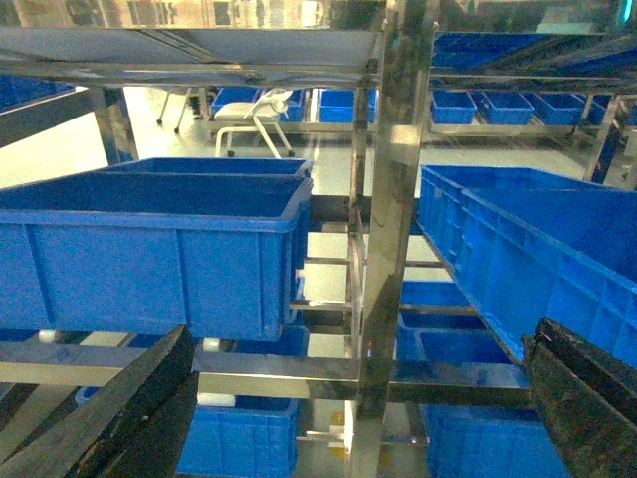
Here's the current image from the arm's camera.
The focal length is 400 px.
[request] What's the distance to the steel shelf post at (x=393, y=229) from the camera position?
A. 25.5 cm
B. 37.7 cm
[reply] B
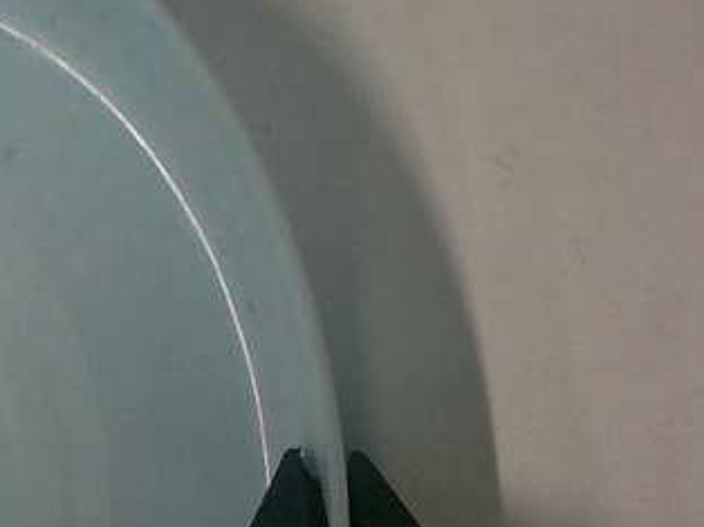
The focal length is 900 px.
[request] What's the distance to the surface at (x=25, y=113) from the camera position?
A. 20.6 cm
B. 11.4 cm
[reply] B
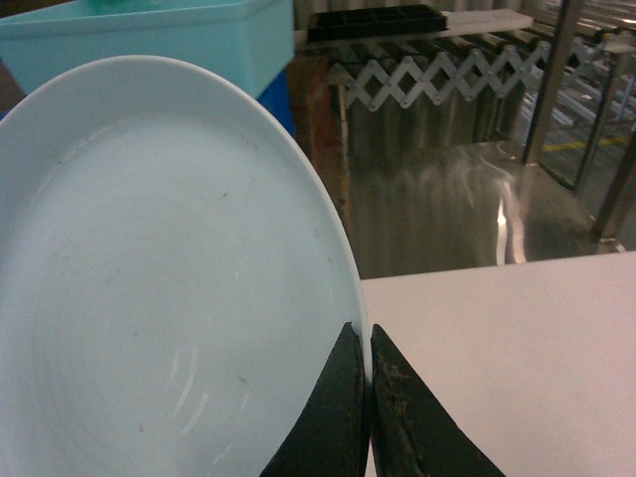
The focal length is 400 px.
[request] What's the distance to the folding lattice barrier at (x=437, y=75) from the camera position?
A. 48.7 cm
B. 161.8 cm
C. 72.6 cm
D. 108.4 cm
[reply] D
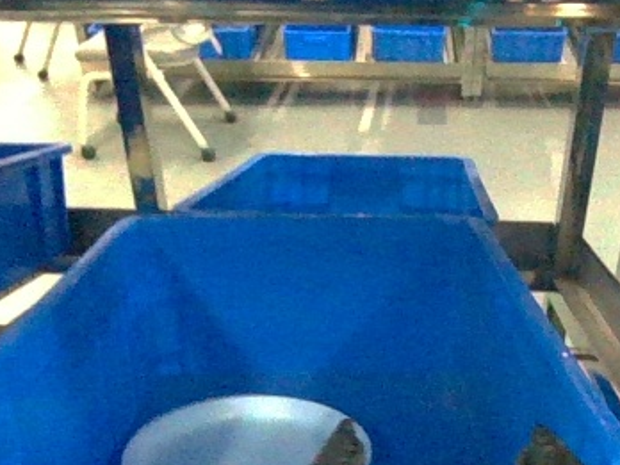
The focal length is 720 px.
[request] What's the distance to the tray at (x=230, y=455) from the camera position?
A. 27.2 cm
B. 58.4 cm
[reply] B
